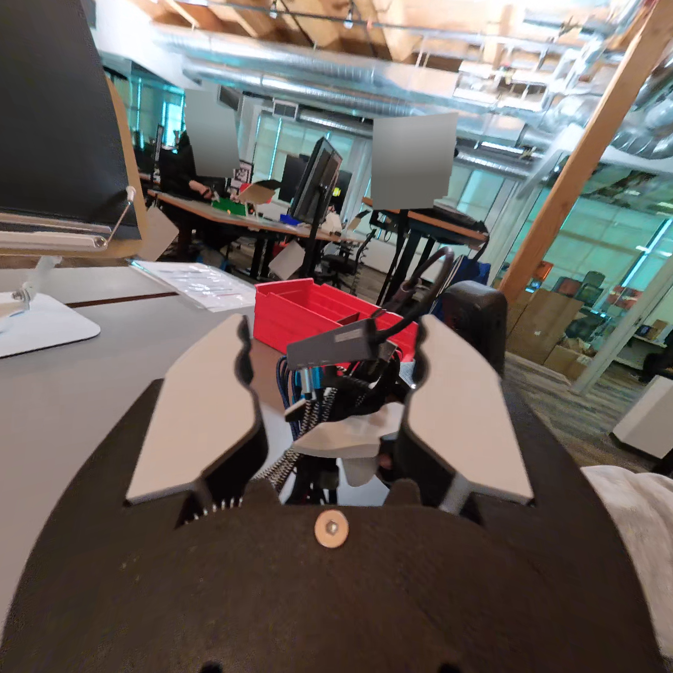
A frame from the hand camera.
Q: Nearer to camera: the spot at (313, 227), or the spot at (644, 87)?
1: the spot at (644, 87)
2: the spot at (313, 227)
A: 2: the spot at (313, 227)
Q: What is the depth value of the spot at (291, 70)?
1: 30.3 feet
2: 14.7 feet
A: 2: 14.7 feet
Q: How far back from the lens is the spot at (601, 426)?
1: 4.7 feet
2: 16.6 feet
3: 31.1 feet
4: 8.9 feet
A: 4: 8.9 feet
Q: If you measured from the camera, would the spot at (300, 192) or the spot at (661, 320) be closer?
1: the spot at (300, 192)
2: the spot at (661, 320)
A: 1: the spot at (300, 192)
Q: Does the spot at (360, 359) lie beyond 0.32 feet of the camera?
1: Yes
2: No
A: 1: Yes
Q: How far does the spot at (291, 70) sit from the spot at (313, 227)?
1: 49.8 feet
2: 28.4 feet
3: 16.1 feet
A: 3: 16.1 feet
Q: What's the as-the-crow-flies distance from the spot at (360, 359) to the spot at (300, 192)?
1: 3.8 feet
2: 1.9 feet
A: 1: 3.8 feet
